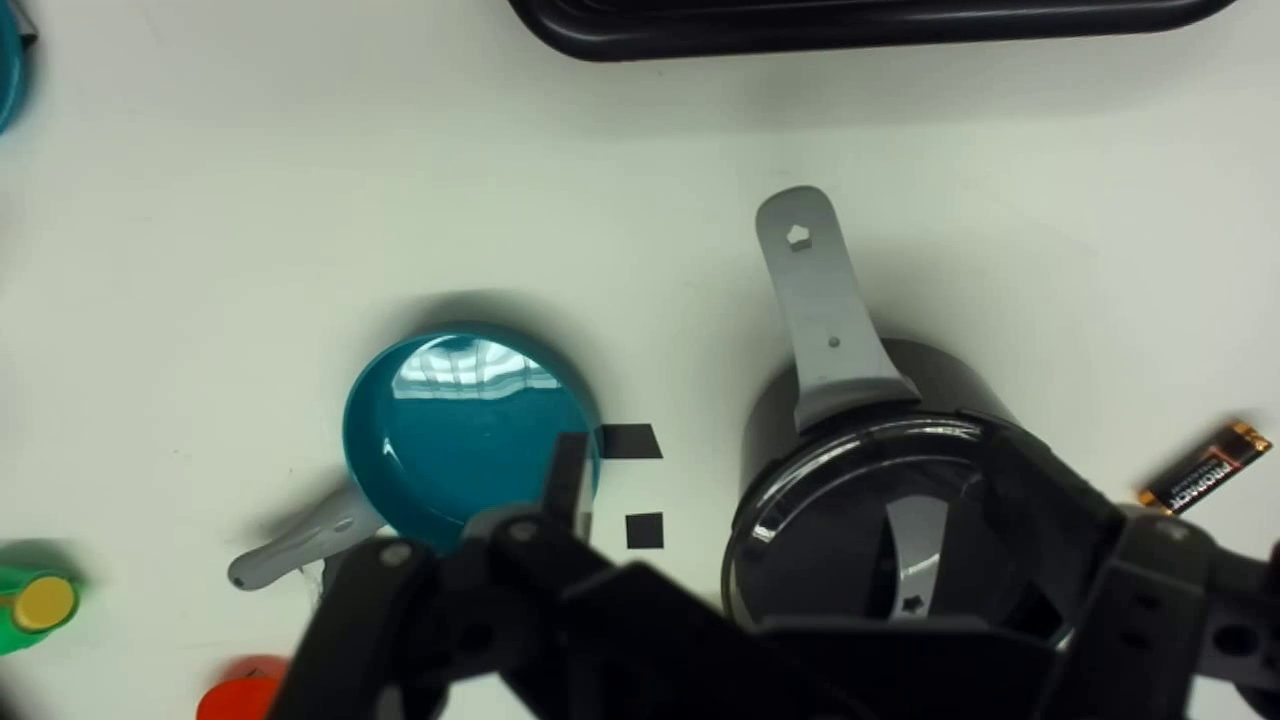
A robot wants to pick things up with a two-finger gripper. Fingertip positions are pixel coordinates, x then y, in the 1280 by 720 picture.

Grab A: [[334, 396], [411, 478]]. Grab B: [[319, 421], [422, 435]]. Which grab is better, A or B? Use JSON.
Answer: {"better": "B", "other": "slips"}

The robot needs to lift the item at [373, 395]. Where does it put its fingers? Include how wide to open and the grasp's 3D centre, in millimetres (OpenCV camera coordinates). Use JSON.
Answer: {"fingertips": [[320, 430], [427, 446]], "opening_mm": 52, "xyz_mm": [-125, 35, 340]}

